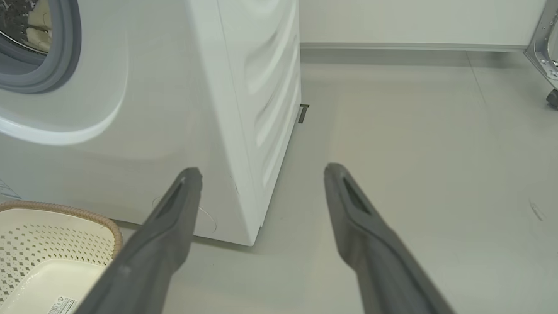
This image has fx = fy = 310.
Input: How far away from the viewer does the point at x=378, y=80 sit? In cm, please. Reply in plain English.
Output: Roughly 90.7 centimetres.
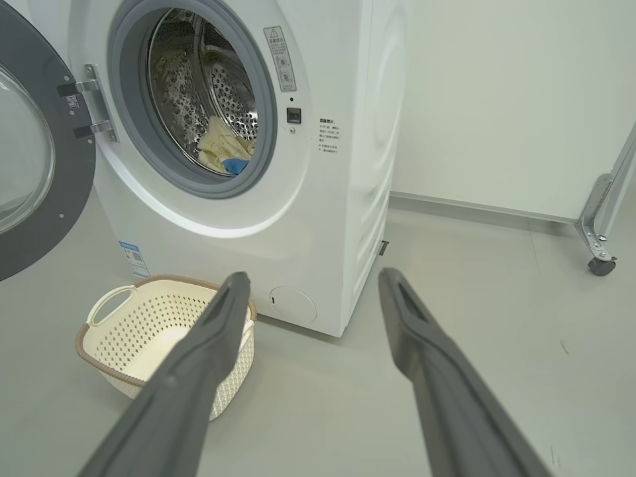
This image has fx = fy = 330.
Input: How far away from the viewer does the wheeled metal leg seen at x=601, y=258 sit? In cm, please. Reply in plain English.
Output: Roughly 91.4 centimetres.
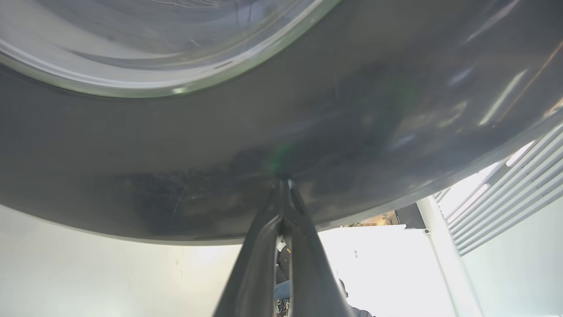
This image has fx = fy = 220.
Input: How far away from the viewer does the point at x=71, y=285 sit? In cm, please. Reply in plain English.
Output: Roughly 48.2 centimetres.
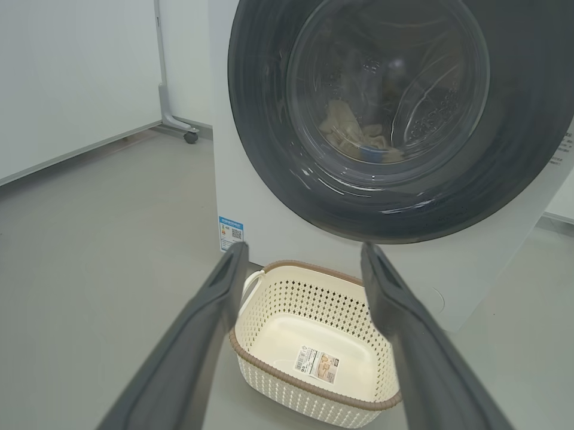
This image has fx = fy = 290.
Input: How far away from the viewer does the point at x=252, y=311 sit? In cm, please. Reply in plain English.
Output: Roughly 54.9 centimetres.
